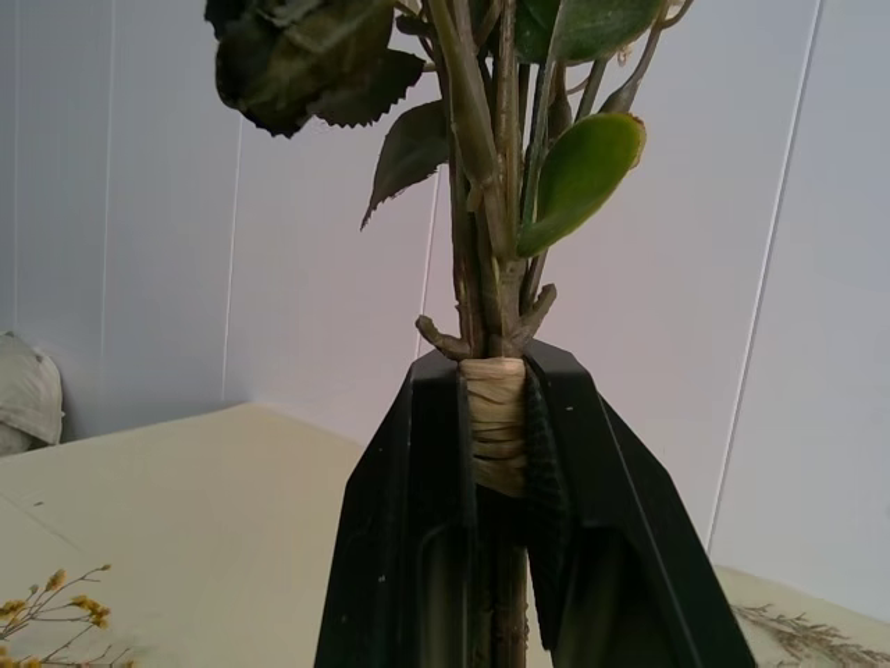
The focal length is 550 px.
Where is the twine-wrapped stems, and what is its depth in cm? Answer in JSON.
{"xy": [492, 426], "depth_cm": 8.1}
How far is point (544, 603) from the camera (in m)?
0.068
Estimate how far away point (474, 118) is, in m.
0.074
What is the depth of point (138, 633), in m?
0.401
